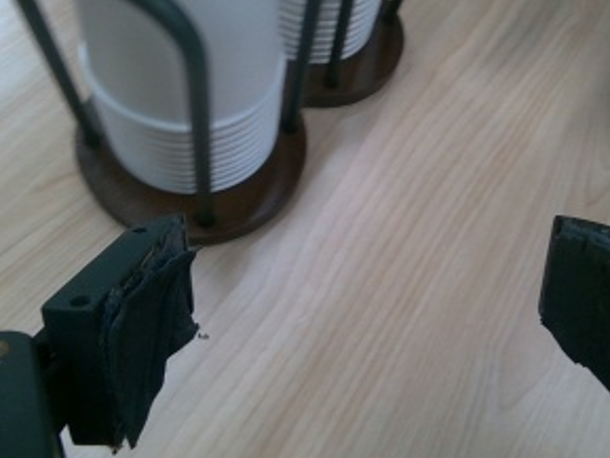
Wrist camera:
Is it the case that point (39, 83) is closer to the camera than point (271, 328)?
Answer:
No
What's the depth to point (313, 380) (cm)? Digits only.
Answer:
19.0
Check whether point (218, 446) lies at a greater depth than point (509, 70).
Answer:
No
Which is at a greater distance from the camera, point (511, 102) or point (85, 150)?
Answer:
point (511, 102)
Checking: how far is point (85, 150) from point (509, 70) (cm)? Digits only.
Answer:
24.7
